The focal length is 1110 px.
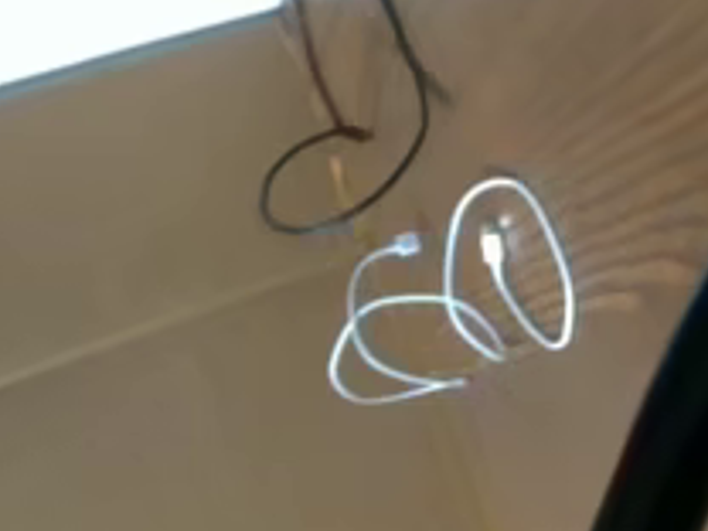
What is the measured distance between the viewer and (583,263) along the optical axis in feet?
1.781

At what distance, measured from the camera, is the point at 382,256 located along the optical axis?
0.914 meters

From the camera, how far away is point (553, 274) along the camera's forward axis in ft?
1.926

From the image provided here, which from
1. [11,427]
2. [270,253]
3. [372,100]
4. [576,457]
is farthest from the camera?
[270,253]

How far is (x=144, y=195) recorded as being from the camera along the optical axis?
93.5 cm

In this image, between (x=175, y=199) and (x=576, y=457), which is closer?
(x=576, y=457)

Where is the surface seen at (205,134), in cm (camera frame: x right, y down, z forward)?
(-11.8, -10.7, 95.2)

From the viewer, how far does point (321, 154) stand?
3.162 feet

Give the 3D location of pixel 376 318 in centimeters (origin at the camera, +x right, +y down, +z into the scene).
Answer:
(2.2, 4.5, 94.1)

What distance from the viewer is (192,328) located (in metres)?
0.919

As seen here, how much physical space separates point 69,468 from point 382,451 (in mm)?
246

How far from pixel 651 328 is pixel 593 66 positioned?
122 millimetres

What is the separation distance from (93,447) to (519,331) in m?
0.387

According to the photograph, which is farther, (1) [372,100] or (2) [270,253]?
(2) [270,253]

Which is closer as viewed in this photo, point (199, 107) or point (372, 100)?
point (372, 100)

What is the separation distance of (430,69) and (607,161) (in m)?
0.205

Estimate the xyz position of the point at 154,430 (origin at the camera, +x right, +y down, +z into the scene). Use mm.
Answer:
(-154, 132, 899)

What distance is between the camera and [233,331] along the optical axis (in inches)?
36.37

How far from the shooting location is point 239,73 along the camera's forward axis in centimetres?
96.6

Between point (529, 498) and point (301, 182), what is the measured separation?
34.3 centimetres

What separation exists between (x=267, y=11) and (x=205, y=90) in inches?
3.42

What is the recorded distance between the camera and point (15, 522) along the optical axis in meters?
0.872

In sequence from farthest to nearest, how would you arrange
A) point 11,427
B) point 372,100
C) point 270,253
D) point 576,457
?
point 270,253
point 11,427
point 372,100
point 576,457
